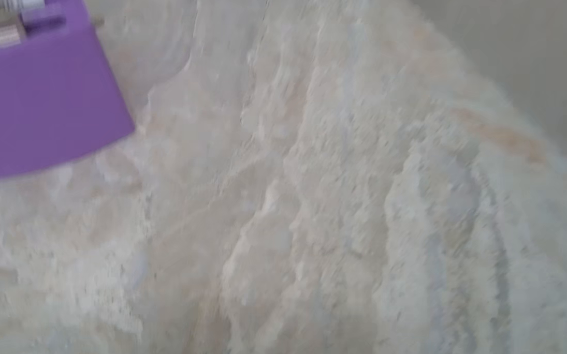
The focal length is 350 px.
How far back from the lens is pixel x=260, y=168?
0.211 m.
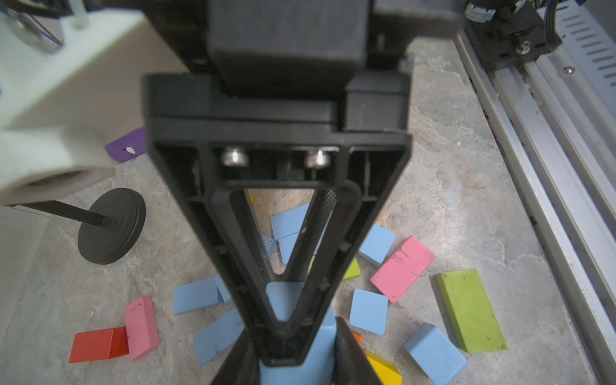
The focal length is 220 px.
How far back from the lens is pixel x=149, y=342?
0.242 m.
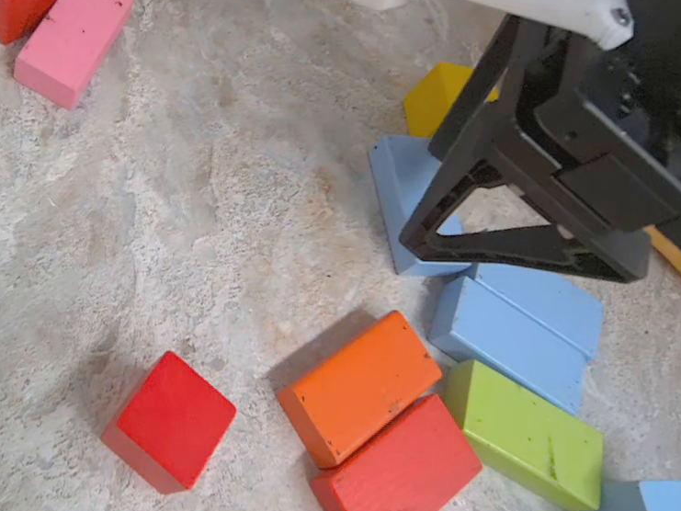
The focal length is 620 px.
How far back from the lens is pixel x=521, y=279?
0.297 m.
